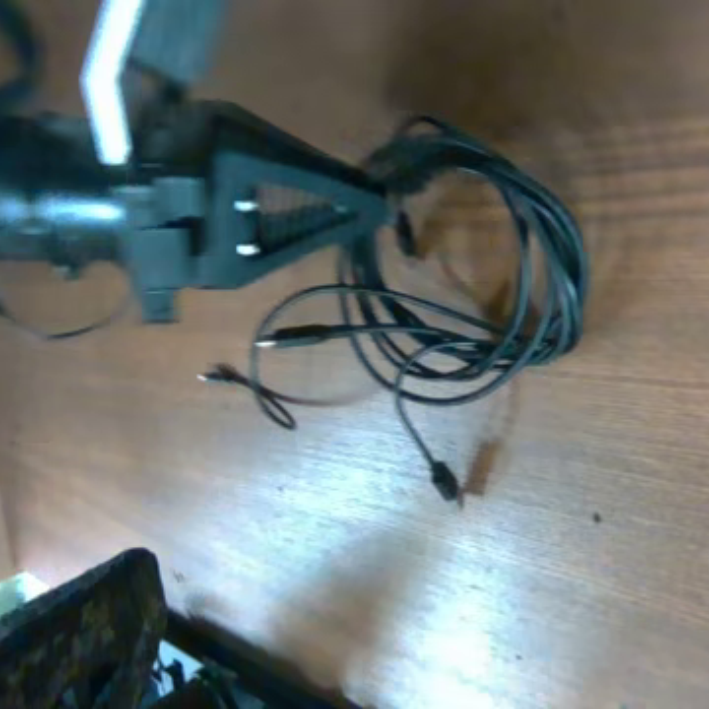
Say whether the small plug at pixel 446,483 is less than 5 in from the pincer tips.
no
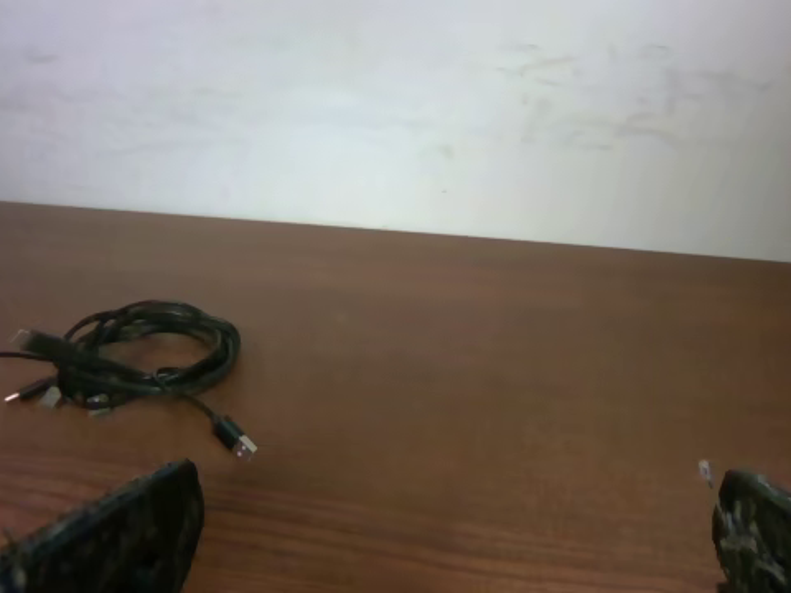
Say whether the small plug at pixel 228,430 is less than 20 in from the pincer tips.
yes
